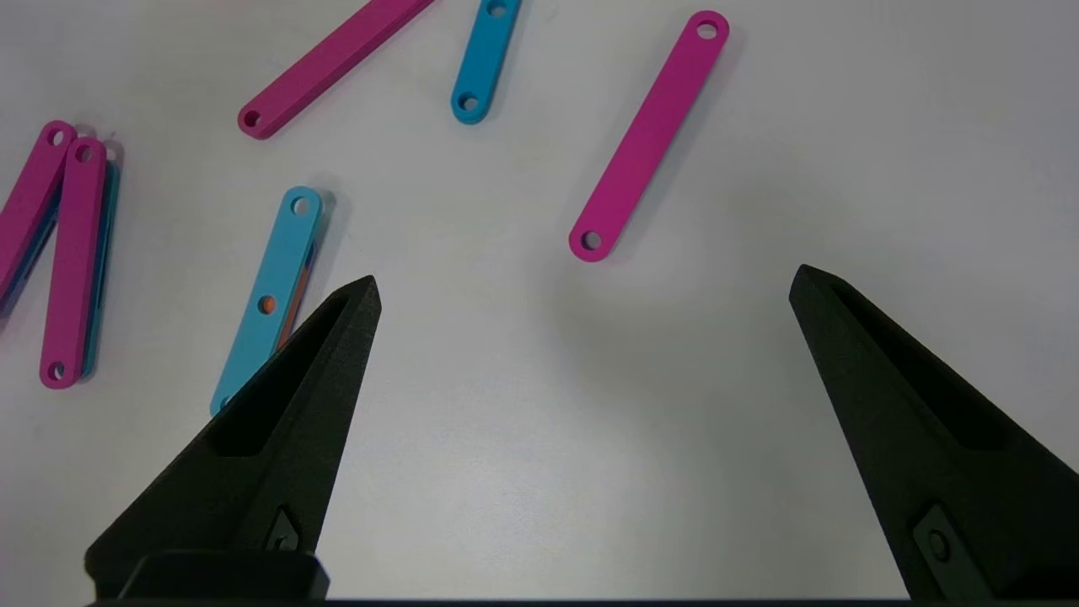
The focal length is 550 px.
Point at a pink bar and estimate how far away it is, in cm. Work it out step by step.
Location: (695, 53)
Endpoints: (630, 125), (668, 146)
Apparent size = √((668 - 630)² + (146 - 125)²) = 43 px
Actual size ≈ 1.9 cm
Distance from the camera = focal length × actual size / apparent size = 550 × 1.9 / 43 = 24.3 cm
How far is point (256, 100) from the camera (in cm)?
27.7
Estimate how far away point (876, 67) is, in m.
0.251
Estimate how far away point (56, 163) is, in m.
0.283
